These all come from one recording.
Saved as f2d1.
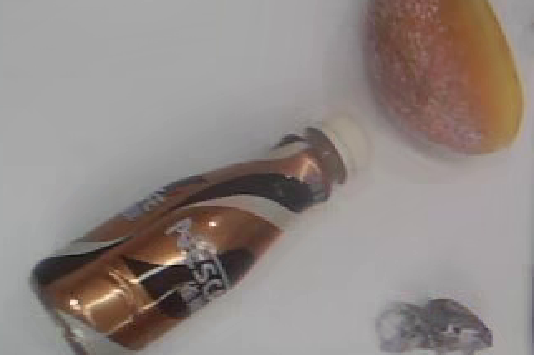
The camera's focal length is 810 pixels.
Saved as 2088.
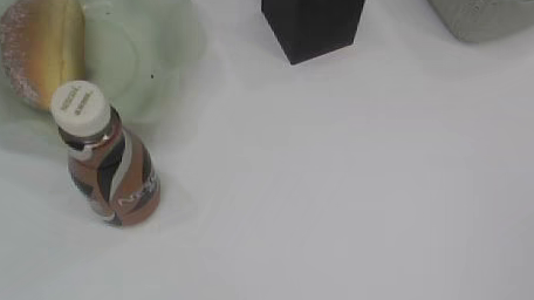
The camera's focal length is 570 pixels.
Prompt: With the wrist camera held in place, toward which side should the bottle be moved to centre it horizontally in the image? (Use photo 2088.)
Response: right

